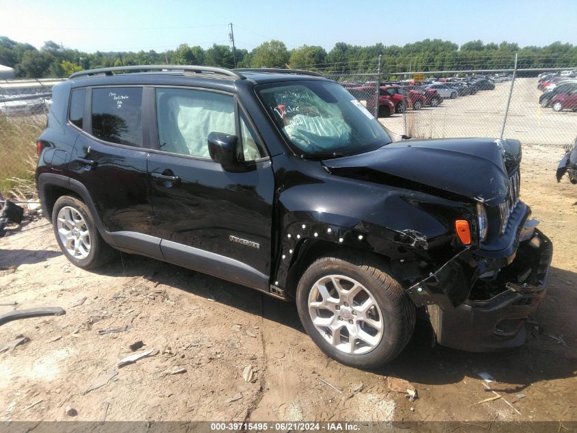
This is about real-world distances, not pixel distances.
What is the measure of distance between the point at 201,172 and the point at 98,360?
1602 mm

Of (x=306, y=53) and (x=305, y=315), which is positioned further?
(x=306, y=53)

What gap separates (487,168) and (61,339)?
11.4 feet

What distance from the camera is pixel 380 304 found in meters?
2.60

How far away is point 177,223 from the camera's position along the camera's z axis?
3.49 meters

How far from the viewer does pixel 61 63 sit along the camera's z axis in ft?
196

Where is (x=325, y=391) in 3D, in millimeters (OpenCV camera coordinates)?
(243, 1151, 2727)

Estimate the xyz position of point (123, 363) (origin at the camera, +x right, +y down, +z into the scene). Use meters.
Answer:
(-1.21, 1.08, 3.04)

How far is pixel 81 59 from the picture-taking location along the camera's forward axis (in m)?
68.7

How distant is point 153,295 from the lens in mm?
3990

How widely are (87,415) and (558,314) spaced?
363cm

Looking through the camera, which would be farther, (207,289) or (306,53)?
(306,53)

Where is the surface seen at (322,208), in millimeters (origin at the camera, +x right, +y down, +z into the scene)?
(220, -48, 2670)

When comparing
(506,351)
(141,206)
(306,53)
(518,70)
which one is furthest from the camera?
(306,53)

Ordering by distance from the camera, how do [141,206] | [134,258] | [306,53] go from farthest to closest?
[306,53], [134,258], [141,206]

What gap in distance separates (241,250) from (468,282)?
1.60m

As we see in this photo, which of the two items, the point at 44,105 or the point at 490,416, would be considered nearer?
the point at 490,416

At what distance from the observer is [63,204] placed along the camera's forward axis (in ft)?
14.4

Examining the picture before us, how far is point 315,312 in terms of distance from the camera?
2.92 metres

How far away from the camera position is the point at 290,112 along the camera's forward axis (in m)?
3.26

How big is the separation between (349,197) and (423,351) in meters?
1.36

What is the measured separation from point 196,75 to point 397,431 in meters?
2.96

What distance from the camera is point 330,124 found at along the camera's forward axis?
135 inches
